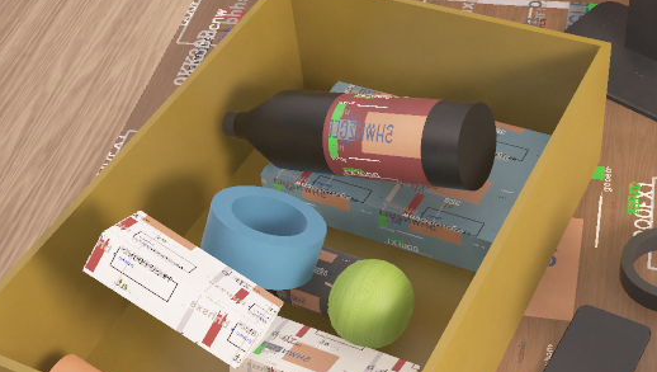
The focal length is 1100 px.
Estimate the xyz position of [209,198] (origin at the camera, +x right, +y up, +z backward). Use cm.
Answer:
(-13.8, -1.5, -127.8)

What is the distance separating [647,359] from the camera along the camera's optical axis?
1.064 meters

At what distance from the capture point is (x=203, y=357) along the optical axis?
1121 mm

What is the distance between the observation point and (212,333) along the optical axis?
3.058ft

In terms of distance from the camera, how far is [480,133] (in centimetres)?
108.2

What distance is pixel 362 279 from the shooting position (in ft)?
3.238

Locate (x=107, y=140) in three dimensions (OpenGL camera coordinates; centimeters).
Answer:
(-53.1, 10.9, -265.1)

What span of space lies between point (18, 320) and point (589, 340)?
0.549 m

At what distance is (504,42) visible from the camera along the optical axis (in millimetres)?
1212

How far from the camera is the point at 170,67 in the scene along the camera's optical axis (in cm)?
148.3

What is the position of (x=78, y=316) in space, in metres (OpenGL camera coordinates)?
(-0.251, -0.131, -1.104)

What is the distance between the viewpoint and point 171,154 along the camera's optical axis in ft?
3.872

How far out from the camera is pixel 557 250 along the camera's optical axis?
3.865ft
